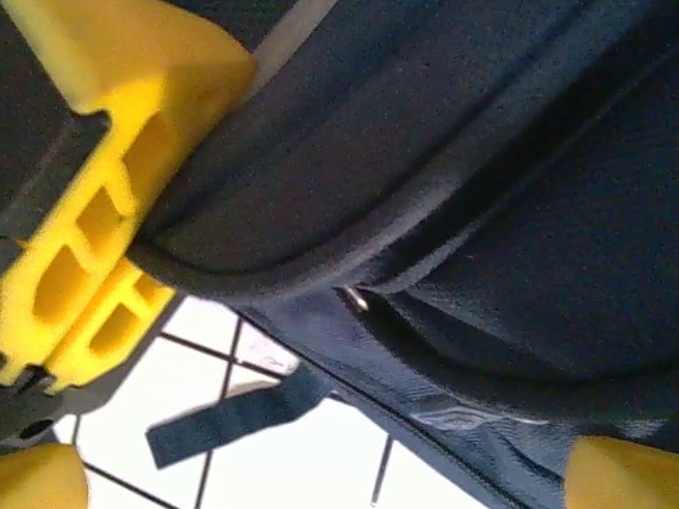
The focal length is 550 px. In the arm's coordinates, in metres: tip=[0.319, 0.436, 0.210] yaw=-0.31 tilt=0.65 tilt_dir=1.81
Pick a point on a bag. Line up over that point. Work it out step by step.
Bag: pixel (482, 202)
Spot straight below the gripper: (467, 365)
Error right in the picture ≈ 0.029 m
Error up in the picture ≈ 0.041 m
Picture right, in the arm's axes = (cos(yaw), sin(yaw)) = (cos(-0.31), sin(-0.31)) = (0.952, -0.305)
Picture up, in the arm's axes = (-sin(yaw), cos(yaw)) = (0.305, 0.952)
Move = error right · picture right + error up · picture up = 0.029 · (0.952, -0.305) + 0.041 · (0.305, 0.952) = (0.040, 0.030) m
Goal = tip + move = (0.319, 0.436) + (0.040, 0.030) = (0.359, 0.466) m
Distance to move = √(0.040² + 0.030²) = 0.050 m
Lined up to begin with (within 0.02 m)? 0.050 ≥ 0.02, so no
